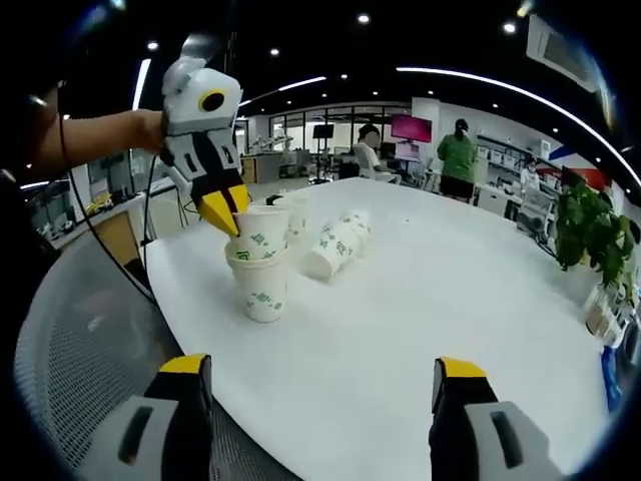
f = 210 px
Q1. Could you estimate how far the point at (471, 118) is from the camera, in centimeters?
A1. 279.1 cm

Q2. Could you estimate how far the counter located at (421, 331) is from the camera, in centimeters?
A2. 21.3 cm

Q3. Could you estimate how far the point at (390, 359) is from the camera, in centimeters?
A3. 18.7 cm

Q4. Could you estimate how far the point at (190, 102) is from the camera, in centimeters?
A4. 13.3 cm

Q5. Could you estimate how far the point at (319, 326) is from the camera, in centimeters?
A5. 22.7 cm

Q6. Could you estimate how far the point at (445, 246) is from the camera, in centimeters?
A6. 38.7 cm

